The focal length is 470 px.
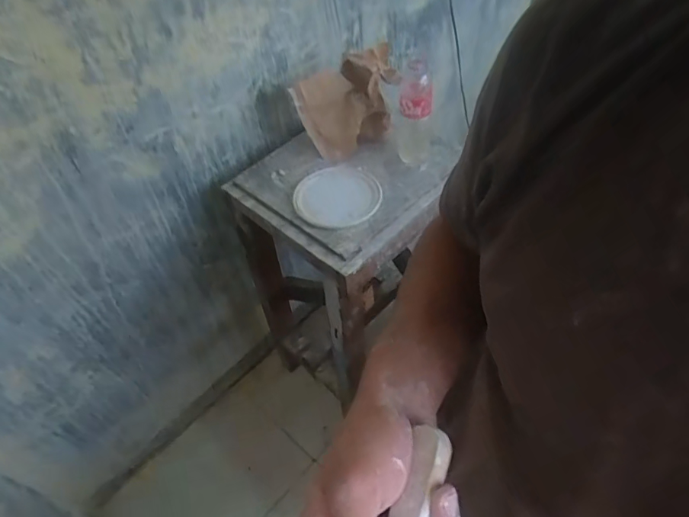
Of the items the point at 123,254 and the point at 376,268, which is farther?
the point at 123,254

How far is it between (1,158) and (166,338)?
2.084 ft

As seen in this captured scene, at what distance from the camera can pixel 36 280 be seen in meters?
0.912

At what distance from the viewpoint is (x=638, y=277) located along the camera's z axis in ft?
0.690

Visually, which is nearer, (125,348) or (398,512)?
(398,512)

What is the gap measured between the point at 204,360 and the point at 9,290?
24.42 inches

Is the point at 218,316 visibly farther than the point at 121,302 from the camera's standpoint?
Yes

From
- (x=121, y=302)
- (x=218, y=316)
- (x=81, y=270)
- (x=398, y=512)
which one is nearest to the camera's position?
(x=398, y=512)

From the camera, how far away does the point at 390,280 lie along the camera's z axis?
152.1cm

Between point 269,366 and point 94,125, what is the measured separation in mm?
1034

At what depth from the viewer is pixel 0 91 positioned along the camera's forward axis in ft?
2.350

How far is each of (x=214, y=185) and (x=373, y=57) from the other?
1.550 feet

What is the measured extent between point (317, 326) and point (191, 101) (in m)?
1.046

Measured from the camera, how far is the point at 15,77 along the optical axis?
28.17 inches

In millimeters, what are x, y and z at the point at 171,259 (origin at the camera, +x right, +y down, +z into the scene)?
(-427, 3, 1161)

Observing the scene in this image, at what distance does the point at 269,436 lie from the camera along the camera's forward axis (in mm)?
1521

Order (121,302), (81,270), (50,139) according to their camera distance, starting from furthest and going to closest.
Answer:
(121,302), (81,270), (50,139)

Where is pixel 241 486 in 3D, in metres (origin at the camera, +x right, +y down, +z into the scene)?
(-0.311, 0.692, 1.427)

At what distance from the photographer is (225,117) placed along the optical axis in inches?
42.41

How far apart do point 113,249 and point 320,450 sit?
2.825 ft

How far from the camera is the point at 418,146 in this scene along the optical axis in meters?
1.053

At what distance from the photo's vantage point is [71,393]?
109.8 cm

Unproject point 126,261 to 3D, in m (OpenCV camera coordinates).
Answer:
(-0.488, 0.006, 1.056)
